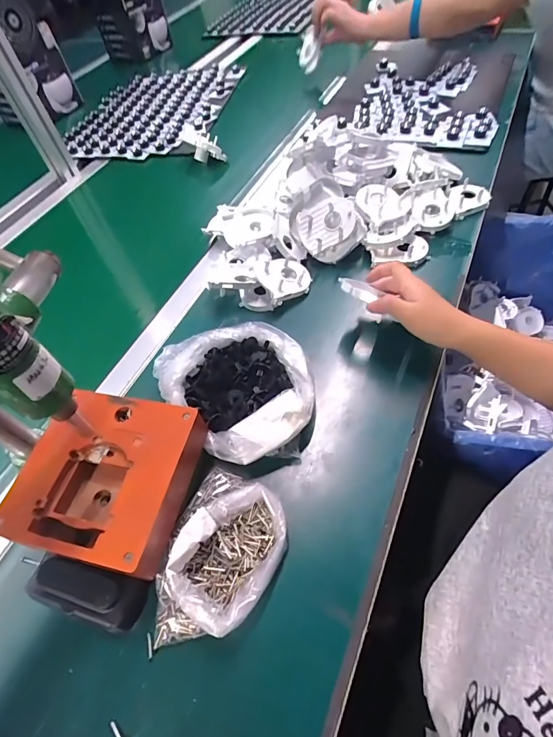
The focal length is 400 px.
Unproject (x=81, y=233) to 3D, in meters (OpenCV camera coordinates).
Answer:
(-0.459, -0.319, 0.936)

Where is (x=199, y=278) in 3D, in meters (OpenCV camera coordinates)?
(-0.118, -0.137, 0.607)

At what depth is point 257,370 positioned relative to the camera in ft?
1.532

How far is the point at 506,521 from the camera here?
28.7 cm

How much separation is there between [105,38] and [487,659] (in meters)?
1.567

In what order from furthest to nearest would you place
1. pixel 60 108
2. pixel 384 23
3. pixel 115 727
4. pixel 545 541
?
pixel 60 108
pixel 384 23
pixel 115 727
pixel 545 541

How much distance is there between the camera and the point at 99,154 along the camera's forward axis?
0.868 metres

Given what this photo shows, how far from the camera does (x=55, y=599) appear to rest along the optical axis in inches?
14.05

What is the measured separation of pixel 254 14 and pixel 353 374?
134.1 cm

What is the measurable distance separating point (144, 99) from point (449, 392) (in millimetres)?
987

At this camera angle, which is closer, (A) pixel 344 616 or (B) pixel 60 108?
(A) pixel 344 616

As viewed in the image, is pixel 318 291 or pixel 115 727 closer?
pixel 115 727

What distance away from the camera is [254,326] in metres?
0.507

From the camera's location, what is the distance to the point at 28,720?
326 mm

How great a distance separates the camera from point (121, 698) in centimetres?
32.3

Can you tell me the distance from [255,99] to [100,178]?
45.2 centimetres

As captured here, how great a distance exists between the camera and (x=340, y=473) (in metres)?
0.413

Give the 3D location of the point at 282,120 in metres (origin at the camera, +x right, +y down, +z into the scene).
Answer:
(0.017, -0.637, 1.022)

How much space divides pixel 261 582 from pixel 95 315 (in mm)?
953

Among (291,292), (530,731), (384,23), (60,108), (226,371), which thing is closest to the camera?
(530,731)

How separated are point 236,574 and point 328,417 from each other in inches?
7.16

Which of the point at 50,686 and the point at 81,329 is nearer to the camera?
the point at 50,686

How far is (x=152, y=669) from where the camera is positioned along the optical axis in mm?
332
